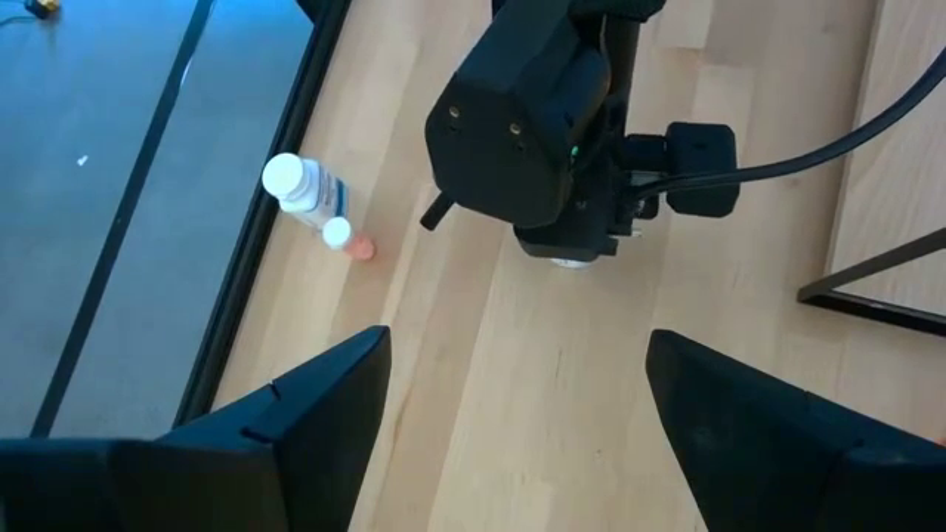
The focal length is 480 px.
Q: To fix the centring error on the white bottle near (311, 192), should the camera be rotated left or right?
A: left
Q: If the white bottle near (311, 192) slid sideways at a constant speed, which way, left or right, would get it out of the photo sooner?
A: left
